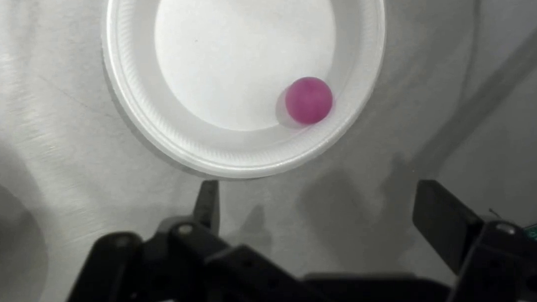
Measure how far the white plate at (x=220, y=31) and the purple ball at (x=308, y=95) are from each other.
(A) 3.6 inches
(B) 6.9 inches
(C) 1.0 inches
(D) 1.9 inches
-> (A)
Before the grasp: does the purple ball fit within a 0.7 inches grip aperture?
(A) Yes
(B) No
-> (B)
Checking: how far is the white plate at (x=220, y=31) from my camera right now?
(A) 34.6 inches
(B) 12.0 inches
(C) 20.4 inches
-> (B)
